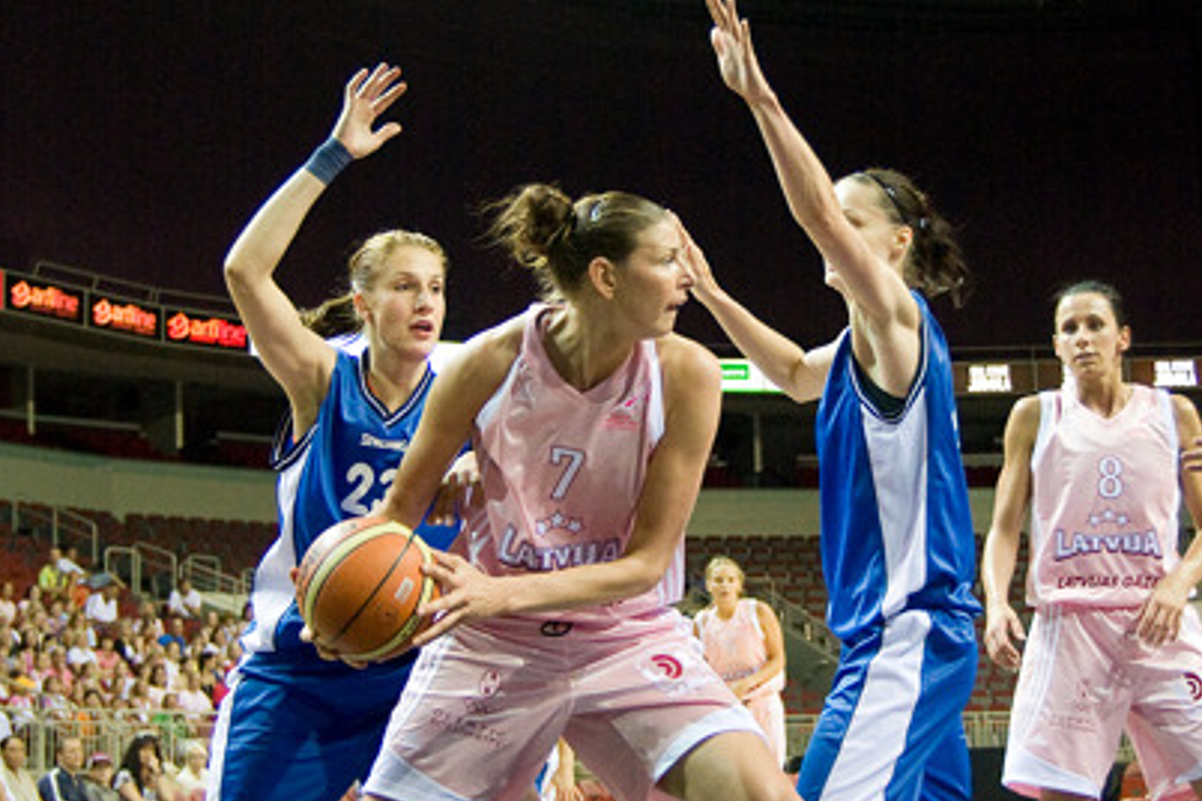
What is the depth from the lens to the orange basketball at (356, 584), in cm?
377.0
